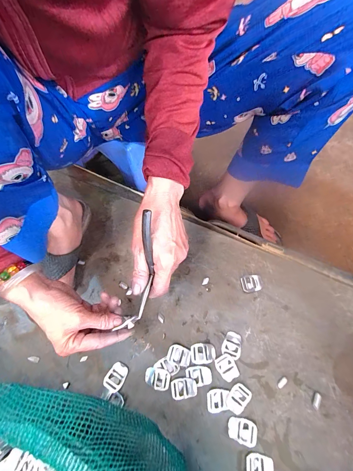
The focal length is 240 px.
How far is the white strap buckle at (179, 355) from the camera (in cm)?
38.4
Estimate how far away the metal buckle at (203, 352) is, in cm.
38.4
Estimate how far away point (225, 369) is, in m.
0.372
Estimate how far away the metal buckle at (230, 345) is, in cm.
38.7
